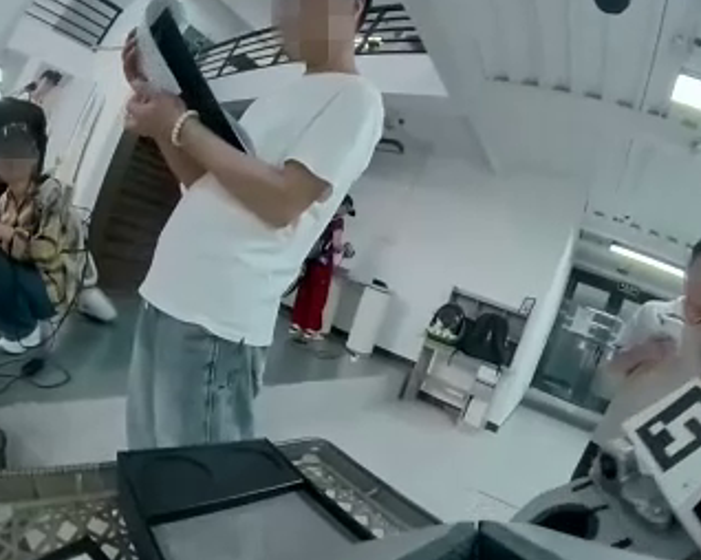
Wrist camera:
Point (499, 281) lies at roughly 315.4 cm from the camera.
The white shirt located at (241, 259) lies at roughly 66.9 cm from the camera.
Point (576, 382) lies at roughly 379.5 cm from the camera.
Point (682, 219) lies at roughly 230.6 cm from the camera.
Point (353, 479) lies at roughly 54.6 cm from the camera.
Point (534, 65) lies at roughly 198.2 cm from the camera.
